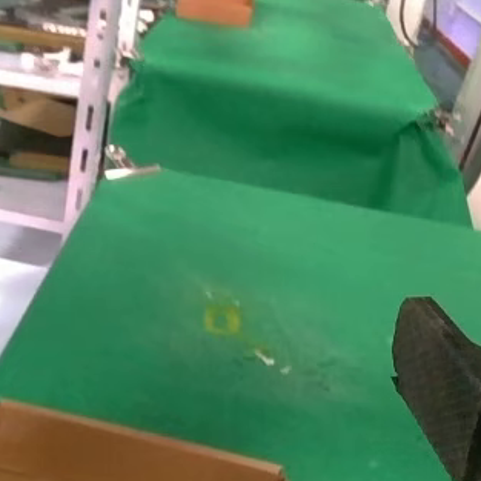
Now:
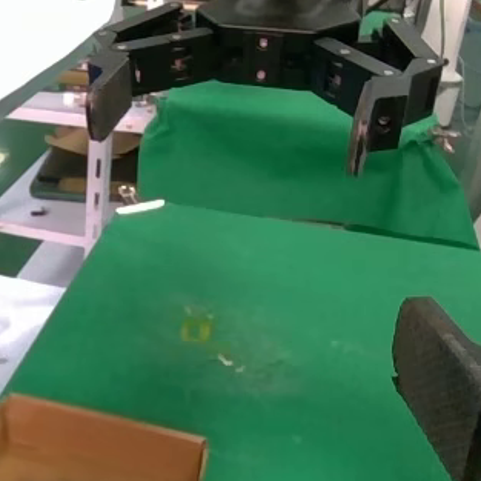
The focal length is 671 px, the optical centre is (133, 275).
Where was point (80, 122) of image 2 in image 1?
[41, 84]
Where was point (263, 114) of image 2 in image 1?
[253, 84]
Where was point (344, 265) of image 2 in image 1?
[381, 247]
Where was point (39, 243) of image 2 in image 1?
out of view
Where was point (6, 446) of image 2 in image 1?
out of view
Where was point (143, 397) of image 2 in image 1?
[168, 404]
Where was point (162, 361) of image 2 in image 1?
[186, 358]
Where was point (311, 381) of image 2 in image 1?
[373, 386]
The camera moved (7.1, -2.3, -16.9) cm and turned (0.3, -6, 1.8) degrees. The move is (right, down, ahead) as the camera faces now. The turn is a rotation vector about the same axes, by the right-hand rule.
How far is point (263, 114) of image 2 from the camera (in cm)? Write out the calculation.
In image 1: (253, 84)
Lens distortion: small
Corrected for the turn = (253, 84) rotated by (-0.3, 6, -1.8) degrees = (321, 78)
Parallax in x = 321 - 263 = 58 px
Pixels from centre = 321 - 133 = 188 px
Depth = (focal length * move right - pixels from centre * move ahead) / parallax = (671 * 7.1 - 188 * (-16.9)) / 58 = (4764.1 - (-3177.2)) / 58 = 7941.3 / 58 = 136.9 cm
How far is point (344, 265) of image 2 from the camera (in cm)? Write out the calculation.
In image 1: (381, 247)
Lens distortion: small
Corrected for the turn = (381, 247) rotated by (-0.3, 6, -1.8) degrees = (463, 240)
Parallax in x = 463 - 344 = 119 px
Pixels from centre = 463 - 133 = 330 px
Depth = (focal length * move right - pixels from centre * move ahead) / parallax = (671 * 7.1 - 330 * (-16.9)) / 119 = (4764.1 - (-5577)) / 119 = 10341.1 / 119 = 86.9 cm
